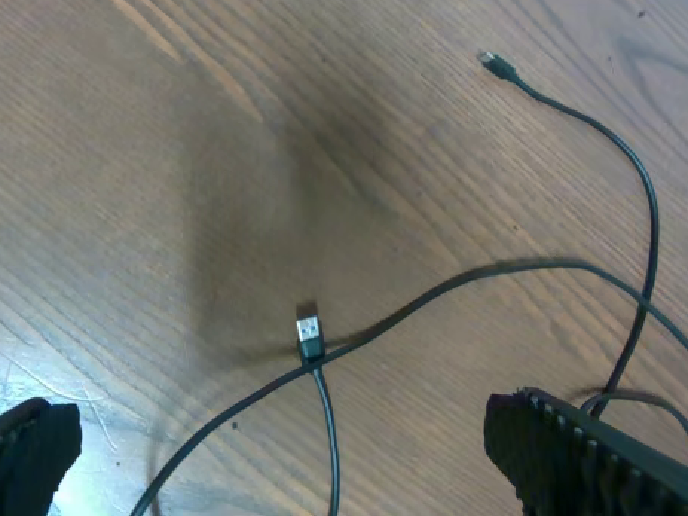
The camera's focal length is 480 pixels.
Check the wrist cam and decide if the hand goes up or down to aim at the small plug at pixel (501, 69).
up
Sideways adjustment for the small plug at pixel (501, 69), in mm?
161 to the right
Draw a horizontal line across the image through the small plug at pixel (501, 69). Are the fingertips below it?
yes
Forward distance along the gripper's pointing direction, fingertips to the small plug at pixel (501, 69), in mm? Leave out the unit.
305
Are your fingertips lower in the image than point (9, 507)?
no
